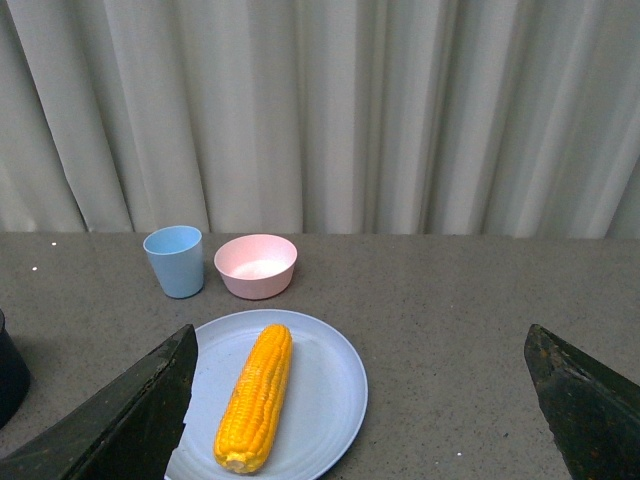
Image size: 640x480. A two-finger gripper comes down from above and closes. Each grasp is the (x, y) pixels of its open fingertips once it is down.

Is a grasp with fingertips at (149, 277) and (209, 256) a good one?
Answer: Yes

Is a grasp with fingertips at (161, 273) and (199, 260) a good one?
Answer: No

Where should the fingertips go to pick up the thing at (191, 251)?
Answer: [[142, 275], [211, 263]]

